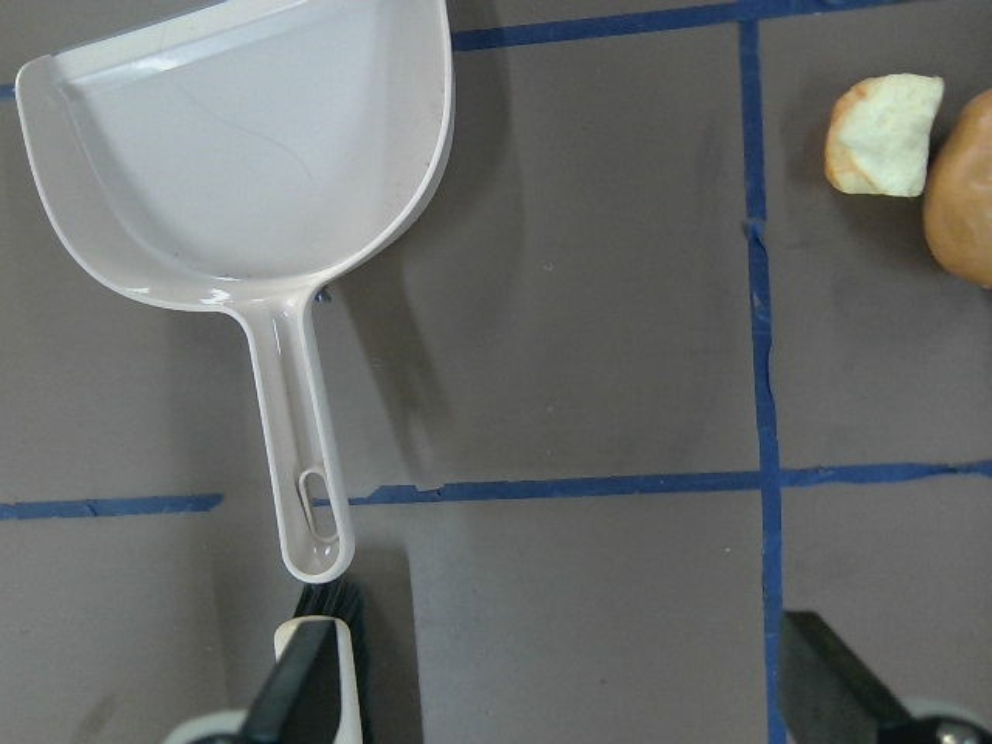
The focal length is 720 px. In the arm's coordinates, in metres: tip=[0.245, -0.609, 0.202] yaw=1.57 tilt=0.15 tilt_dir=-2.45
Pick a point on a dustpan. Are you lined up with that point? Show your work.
Dustpan: at (233, 151)
Going straight down, the gripper lands at: (563, 486)
Error right in the picture ≈ -0.164 m
Error up in the picture ≈ 0.175 m
Picture right, in the arm's axes = (cos(yaw), sin(yaw)) = (cos(1.57), sin(1.57)) = (0.001, 1.000)
Picture up, in the arm's axes = (-sin(yaw), cos(yaw)) = (-1.000, 0.001)
Move = error right × picture right + error up × picture up = -0.164 × (0.001, 1.000) + 0.175 × (-1.000, 0.001) = (-0.175, -0.164) m
Target = tip + move = (0.245, -0.609) + (-0.175, -0.164) = (0.070, -0.773) m
Length of the move = √((-0.175)² + (-0.164)²) = 0.240 m
Lined up (within 0.02 m)? 0.240 ≥ 0.02, so no
